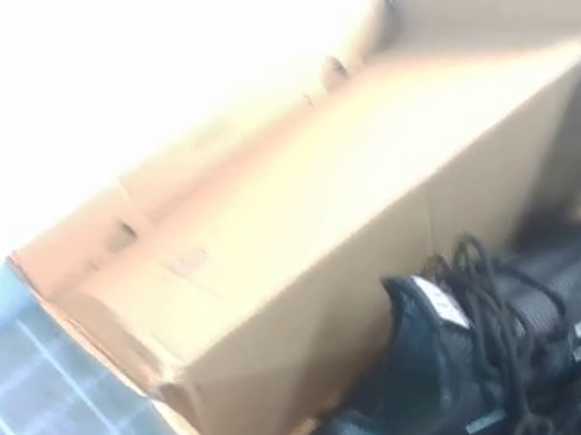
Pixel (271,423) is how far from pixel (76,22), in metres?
Best guess: 0.250 m.
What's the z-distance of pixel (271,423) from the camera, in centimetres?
Depth: 61.7 cm.
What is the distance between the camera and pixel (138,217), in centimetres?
Roughly 70.0 cm from the viewpoint.
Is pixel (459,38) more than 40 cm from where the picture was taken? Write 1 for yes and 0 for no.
1
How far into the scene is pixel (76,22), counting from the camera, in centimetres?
About 61.4 cm from the camera.
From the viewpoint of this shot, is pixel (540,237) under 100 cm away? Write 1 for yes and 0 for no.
1
